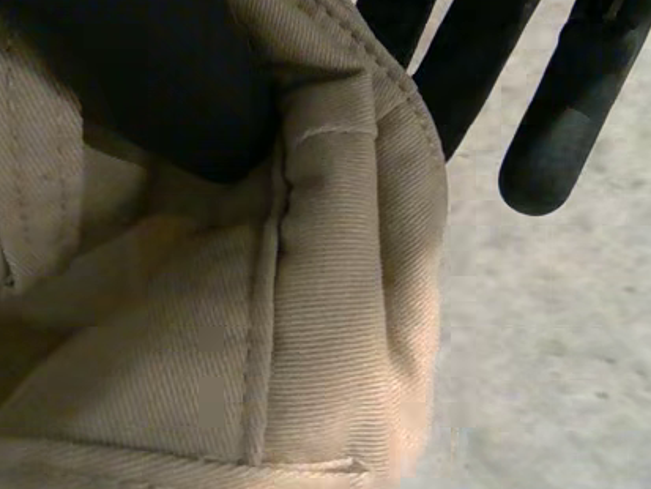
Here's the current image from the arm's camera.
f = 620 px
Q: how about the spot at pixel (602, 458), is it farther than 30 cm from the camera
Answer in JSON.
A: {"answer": true}
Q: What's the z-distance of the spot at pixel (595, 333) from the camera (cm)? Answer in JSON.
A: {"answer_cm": 51.3}
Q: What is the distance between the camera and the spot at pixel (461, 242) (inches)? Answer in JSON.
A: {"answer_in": 21.6}
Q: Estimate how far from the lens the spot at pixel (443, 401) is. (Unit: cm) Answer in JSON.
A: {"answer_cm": 54.1}
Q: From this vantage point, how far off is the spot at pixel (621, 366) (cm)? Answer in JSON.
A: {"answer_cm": 50.5}
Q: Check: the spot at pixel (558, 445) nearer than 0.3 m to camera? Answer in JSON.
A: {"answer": false}
